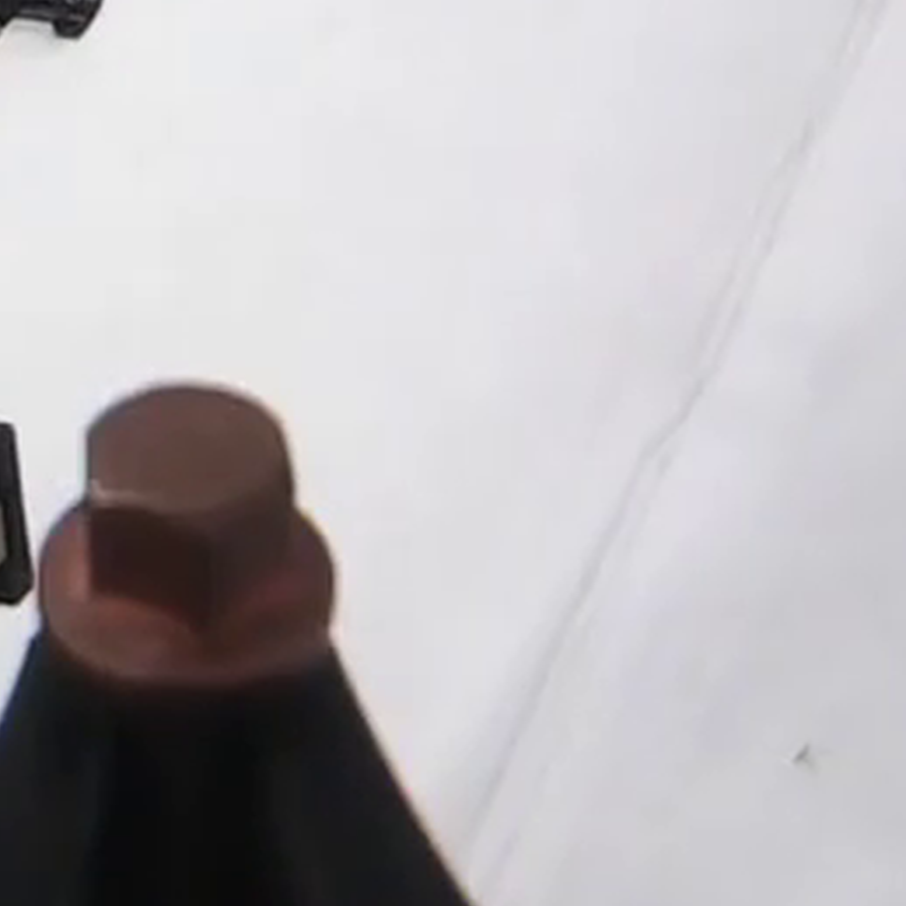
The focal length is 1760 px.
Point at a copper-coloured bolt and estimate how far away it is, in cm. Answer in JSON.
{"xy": [183, 575], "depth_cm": 11.4}
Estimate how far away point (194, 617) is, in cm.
11.4
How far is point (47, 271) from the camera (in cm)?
64.1
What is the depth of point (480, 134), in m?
0.568
